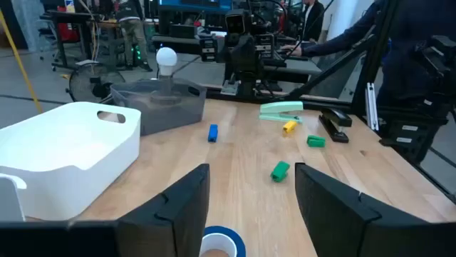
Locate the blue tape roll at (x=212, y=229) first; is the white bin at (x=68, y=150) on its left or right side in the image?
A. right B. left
B.
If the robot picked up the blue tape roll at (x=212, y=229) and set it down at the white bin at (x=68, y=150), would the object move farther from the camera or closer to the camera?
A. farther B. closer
A.
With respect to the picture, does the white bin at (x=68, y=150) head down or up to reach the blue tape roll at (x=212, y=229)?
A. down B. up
A.
